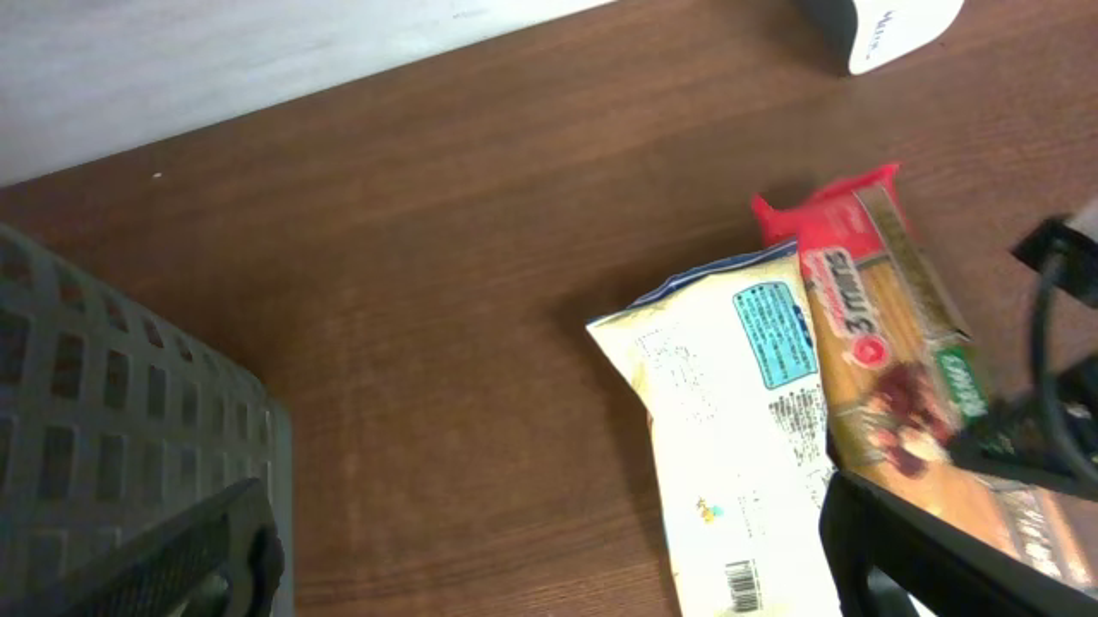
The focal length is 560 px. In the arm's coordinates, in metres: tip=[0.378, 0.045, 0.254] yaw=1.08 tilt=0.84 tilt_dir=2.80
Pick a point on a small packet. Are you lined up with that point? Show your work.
Small packet: at (707, 345)
Going straight down, the gripper lands at: (618, 520)
Error right in the image ≈ 0.058 m
Error up in the image ≈ 0.096 m
Image right, in the arm's axes = (cos(yaw), sin(yaw)) = (cos(1.08), sin(1.08)) = (0.471, 0.882)
Image up, in the arm's axes = (-sin(yaw), cos(yaw)) = (-0.882, 0.471)
Move = error right × image right + error up × image up = 0.058 × (0.471, 0.882) + 0.096 × (-0.882, 0.471) = (-0.057, 0.096) m
Target = tip + move = (0.378, 0.045) + (-0.057, 0.096) = (0.321, 0.141) m
Distance to move = √((-0.057)² + 0.096²) = 0.112 m
Lined up (within 0.02 m)? 0.112 ≥ 0.02, so no
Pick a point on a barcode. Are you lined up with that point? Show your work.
Barcode: at (742, 575)
Going straight down, the gripper lands at: (618, 520)
Error right in the image ≈ 0.067 m
Error up in the image ≈ -0.029 m
Image right, in the arm's axes = (cos(yaw), sin(yaw)) = (cos(1.08), sin(1.08)) = (0.471, 0.882)
Image up, in the arm's axes = (-sin(yaw), cos(yaw)) = (-0.882, 0.471)
Move = error right × image right + error up × image up = 0.067 × (0.471, 0.882) + (-0.029) × (-0.882, 0.471) = (0.057, 0.045) m
Target = tip + move = (0.378, 0.045) + (0.057, 0.045) = (0.435, 0.090) m
Distance to move = √(0.057² + 0.045²) = 0.073 m
Lined up (within 0.02 m)? 0.073 ≥ 0.02, so no
